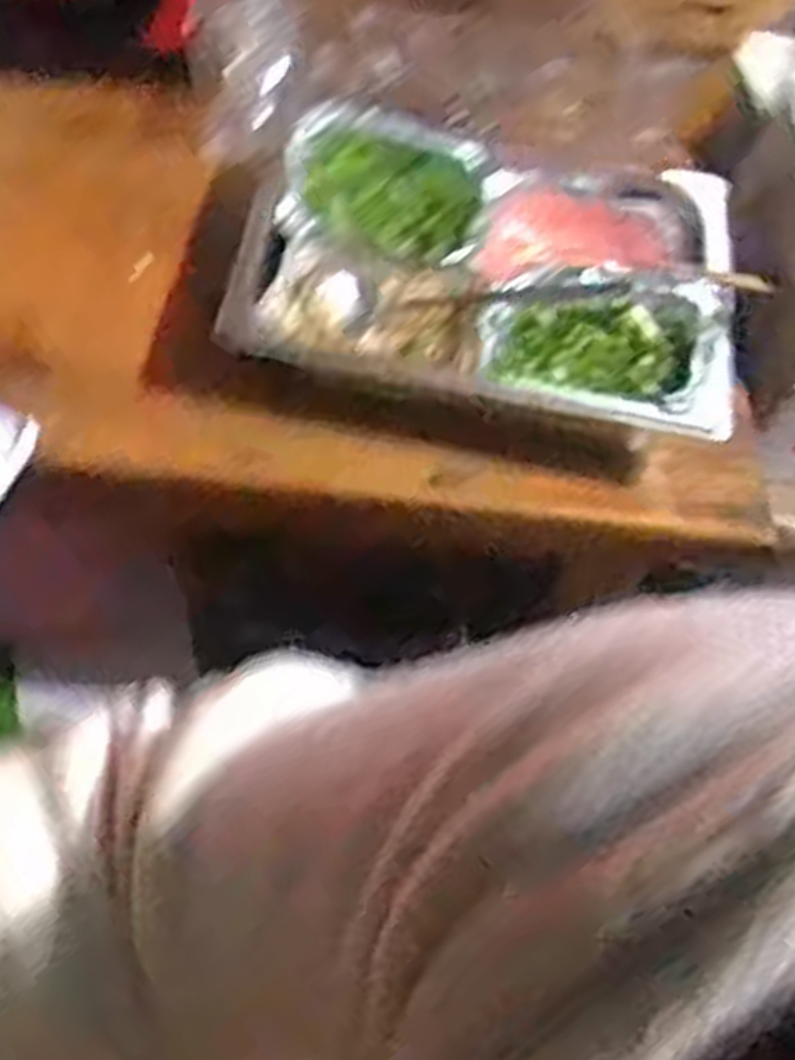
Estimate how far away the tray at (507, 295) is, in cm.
90.6
